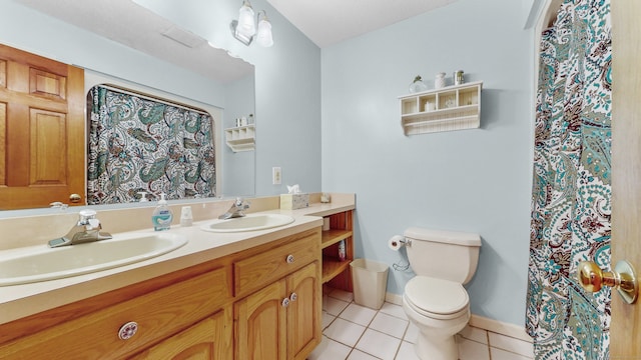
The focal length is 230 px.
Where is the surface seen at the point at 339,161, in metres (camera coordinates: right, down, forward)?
(0.18, -0.18, 2.18)

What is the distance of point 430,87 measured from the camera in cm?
176

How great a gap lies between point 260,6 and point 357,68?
2.96ft

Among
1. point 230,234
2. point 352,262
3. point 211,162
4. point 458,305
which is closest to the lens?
point 230,234

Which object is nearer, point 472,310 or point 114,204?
point 114,204

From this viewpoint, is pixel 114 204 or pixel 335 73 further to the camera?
pixel 335 73

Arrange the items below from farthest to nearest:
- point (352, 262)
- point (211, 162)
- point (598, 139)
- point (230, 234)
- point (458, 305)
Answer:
1. point (352, 262)
2. point (211, 162)
3. point (458, 305)
4. point (230, 234)
5. point (598, 139)

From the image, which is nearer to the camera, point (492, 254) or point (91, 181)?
point (91, 181)

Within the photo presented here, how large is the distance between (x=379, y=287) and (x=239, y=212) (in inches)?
49.2

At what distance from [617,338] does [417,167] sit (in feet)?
4.88

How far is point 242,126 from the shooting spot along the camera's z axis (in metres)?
1.58

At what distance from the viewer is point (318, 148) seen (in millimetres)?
2252

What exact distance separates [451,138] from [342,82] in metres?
1.08

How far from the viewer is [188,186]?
1.31 meters

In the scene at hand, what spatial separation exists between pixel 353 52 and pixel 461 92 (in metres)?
1.00

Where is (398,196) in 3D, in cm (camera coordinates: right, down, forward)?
(64, 14, 190)

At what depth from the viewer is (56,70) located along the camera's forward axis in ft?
2.92

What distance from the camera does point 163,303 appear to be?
671 mm

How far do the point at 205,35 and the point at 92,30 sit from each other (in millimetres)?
519

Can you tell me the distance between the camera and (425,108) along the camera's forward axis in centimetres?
174

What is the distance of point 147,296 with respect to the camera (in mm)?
640

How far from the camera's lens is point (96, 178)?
0.99m

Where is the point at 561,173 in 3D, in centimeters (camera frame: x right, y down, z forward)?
(109, -3, 104)
